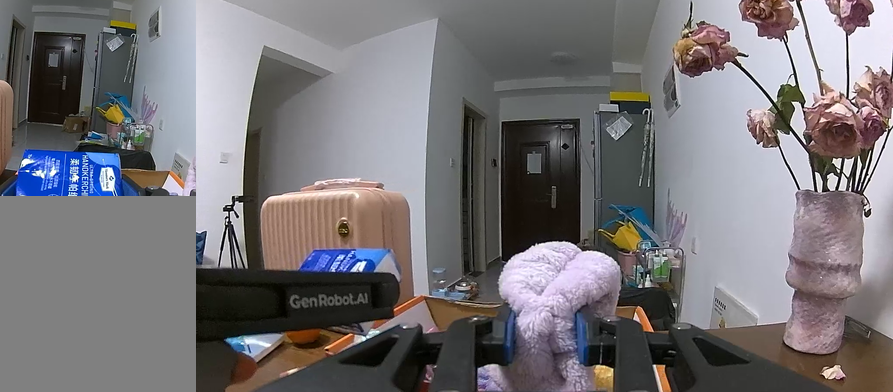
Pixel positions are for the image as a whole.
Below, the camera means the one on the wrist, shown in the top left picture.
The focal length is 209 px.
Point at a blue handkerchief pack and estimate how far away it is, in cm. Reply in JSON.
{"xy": [70, 186], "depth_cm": 12.8}
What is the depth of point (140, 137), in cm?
182.1
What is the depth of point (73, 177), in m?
0.134
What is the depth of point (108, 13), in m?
3.949
